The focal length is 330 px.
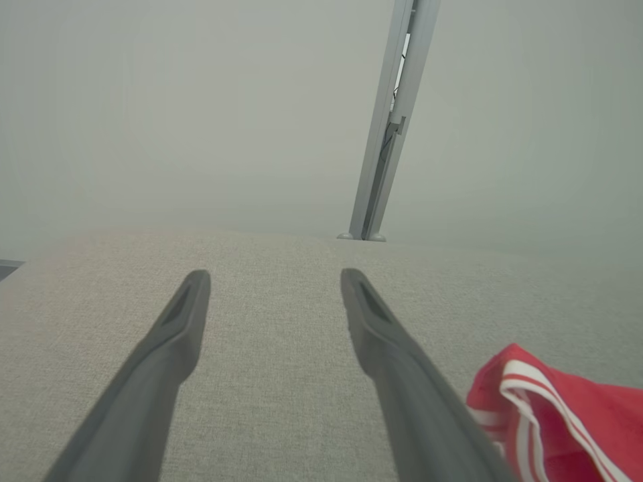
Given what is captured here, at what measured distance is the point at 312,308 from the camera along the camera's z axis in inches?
12.73

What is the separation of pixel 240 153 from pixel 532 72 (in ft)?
1.891

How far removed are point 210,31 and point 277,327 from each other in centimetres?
57.1

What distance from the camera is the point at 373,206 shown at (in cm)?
78.2

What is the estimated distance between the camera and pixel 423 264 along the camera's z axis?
44.1cm

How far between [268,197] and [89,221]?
1.503 feet

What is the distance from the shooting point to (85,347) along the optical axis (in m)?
0.244

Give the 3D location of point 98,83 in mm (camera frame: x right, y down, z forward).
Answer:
(-445, -319, 613)

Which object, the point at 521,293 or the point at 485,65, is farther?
the point at 485,65

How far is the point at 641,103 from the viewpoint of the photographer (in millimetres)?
680

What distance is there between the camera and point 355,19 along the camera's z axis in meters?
0.594

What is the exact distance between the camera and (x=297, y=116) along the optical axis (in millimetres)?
665

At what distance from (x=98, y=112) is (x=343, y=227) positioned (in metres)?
0.587

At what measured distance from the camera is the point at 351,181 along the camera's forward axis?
73.5cm

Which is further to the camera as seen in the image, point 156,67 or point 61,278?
point 156,67

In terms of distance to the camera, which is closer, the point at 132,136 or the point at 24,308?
the point at 24,308

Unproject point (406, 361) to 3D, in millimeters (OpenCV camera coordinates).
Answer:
(19, 26, 73)
